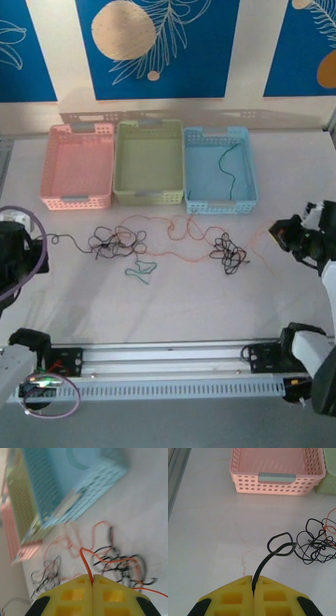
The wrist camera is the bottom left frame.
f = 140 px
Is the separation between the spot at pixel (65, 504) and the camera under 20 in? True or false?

true

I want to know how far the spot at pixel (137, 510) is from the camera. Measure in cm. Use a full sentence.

From the viewpoint of this photo, the spot at pixel (137, 510) is 21.6 cm away.

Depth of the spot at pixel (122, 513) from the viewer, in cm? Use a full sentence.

Seen from the camera, the spot at pixel (122, 513) lies at a depth of 23.9 cm.

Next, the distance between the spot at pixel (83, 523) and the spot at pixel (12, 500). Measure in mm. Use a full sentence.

From the spot at pixel (83, 523) to the spot at pixel (12, 500) it is 345 mm.

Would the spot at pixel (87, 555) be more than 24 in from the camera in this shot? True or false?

false

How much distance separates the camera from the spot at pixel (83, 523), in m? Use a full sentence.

The spot at pixel (83, 523) has a depth from the camera of 0.326 m.

